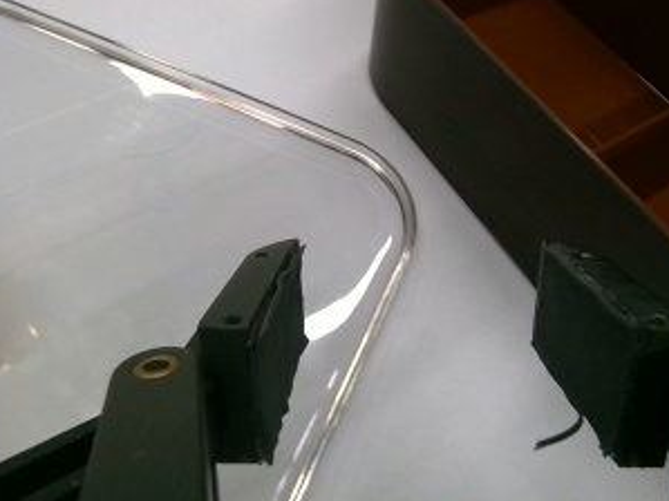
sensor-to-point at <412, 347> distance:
6.5 in.
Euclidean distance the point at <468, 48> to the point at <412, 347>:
4.1 in.
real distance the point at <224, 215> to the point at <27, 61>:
4.6 in.
